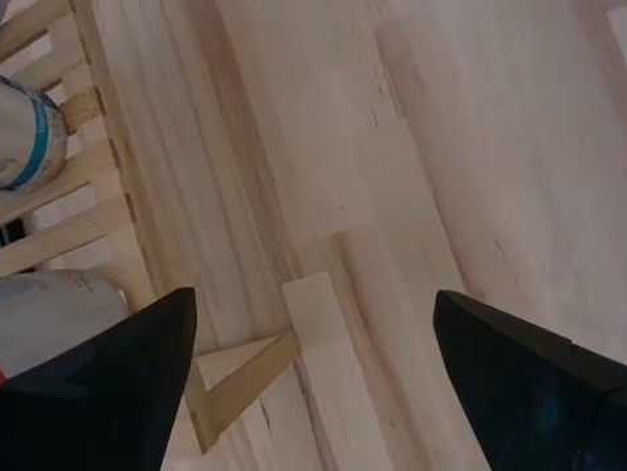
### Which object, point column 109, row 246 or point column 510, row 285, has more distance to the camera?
Point column 510, row 285

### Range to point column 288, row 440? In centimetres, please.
34.6cm

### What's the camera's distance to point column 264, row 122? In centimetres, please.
34.8cm

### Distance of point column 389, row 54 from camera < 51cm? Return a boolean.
True

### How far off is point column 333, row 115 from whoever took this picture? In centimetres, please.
33.4cm

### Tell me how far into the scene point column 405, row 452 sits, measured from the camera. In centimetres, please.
32.4cm

